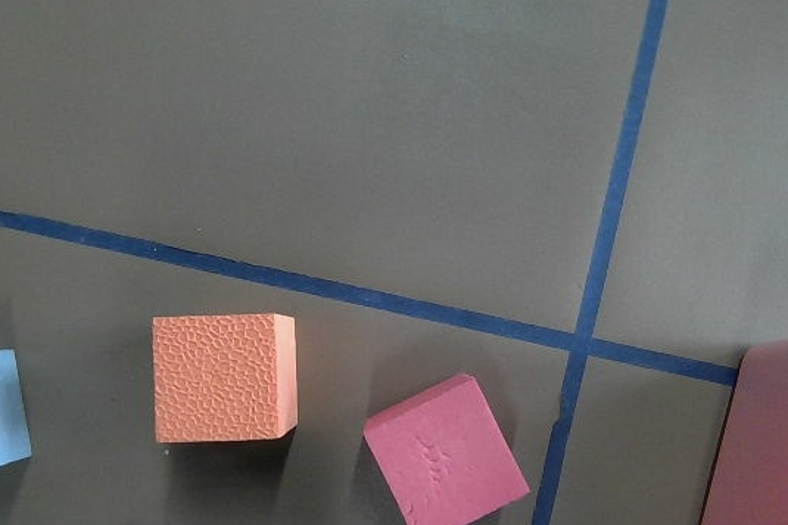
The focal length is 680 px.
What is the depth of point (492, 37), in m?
0.379
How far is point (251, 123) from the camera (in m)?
0.383
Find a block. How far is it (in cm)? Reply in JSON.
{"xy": [448, 463], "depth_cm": 32.4}
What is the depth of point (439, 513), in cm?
32.4
